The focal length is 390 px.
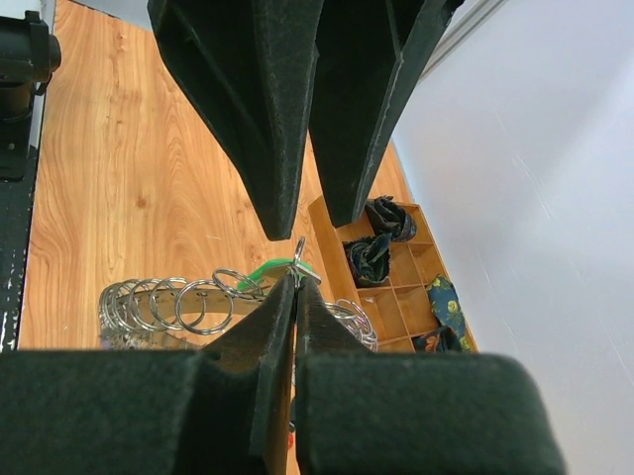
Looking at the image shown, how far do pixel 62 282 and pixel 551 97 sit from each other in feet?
2.674

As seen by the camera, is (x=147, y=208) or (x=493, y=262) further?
(x=493, y=262)

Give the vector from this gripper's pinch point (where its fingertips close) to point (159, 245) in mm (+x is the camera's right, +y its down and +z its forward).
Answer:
(-191, -6, 345)

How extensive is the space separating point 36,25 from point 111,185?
0.189 metres

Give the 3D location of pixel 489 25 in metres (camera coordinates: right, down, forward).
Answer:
(0.370, -0.442, 0.802)

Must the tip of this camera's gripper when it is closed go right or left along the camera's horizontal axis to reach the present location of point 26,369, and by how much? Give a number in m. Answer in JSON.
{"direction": "left", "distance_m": 0.018}

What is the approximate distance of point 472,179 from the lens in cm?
80.6

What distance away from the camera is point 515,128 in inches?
29.15

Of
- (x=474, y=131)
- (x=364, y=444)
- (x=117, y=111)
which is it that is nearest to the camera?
(x=364, y=444)

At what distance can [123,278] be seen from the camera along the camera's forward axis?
0.450m

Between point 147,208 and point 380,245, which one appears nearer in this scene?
point 147,208

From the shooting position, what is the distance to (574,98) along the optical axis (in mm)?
664

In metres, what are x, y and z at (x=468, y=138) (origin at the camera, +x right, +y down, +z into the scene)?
(0.330, -0.208, 0.821)

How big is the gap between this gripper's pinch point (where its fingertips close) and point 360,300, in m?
0.452

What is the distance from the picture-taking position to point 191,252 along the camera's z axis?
515 millimetres

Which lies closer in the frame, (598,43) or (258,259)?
(258,259)

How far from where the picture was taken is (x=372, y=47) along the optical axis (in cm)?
11.4

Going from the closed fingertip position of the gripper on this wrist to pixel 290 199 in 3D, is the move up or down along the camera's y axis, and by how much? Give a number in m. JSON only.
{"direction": "up", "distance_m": 0.031}

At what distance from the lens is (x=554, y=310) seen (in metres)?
0.658

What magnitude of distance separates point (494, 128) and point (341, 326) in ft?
2.644

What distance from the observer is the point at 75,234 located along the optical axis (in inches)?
17.36

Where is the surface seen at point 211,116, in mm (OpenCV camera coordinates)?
(-35, -40, 131)

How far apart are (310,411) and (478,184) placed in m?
0.842

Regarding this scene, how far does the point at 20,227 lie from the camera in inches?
16.19

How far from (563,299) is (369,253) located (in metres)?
0.344

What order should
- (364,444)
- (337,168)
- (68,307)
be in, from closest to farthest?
(364,444)
(337,168)
(68,307)

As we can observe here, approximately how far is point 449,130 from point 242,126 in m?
0.829
